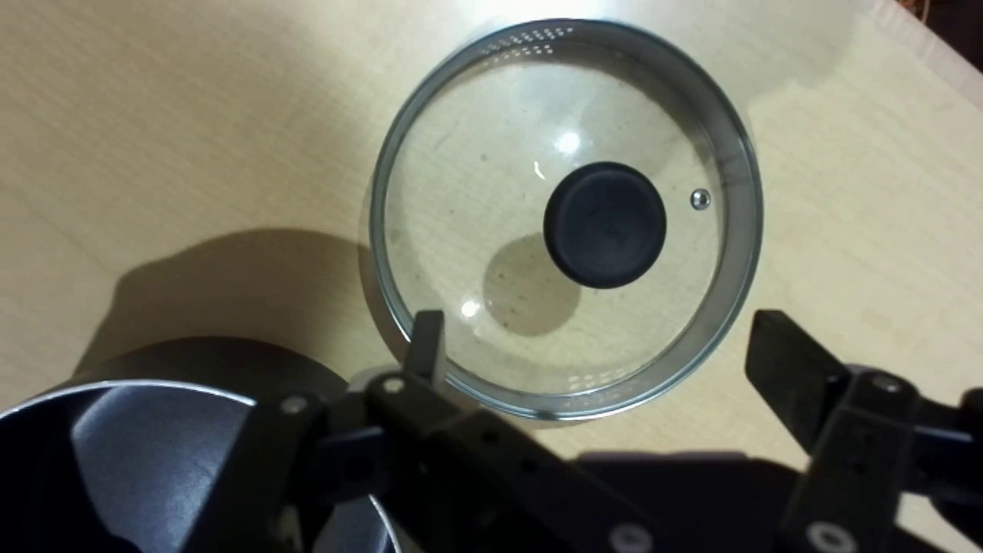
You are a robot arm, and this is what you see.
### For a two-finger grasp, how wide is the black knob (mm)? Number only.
55

